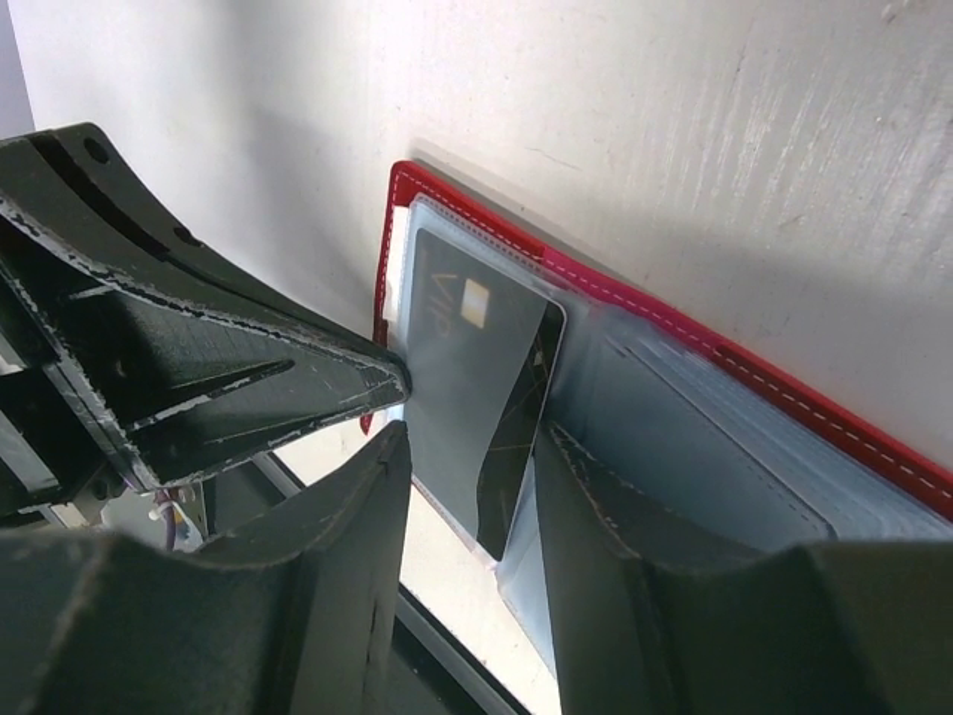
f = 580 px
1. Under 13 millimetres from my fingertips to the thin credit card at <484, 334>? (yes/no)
no
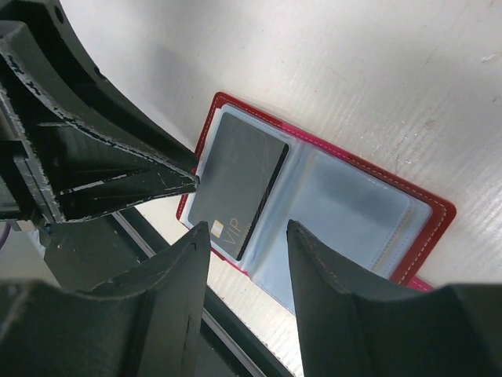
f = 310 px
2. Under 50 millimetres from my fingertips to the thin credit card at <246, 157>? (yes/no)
no
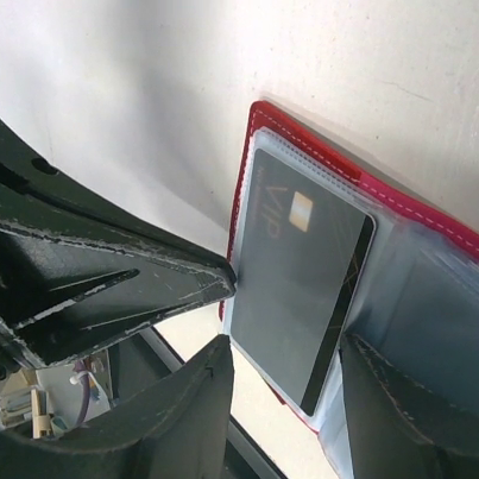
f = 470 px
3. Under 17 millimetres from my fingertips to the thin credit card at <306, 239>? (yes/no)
no
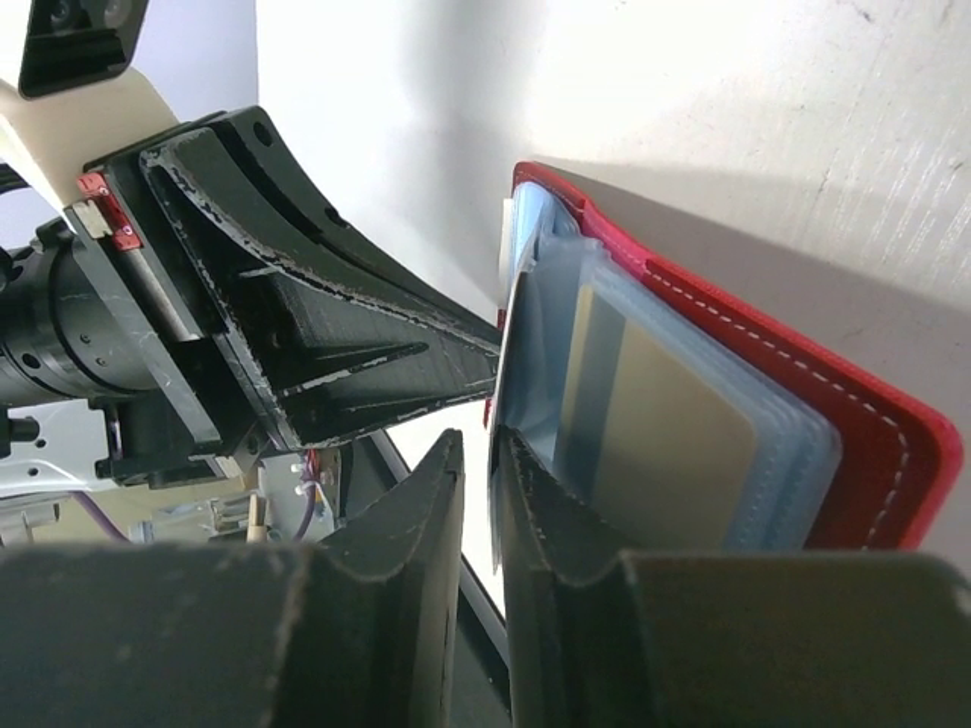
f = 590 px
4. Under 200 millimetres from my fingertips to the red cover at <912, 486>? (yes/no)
yes
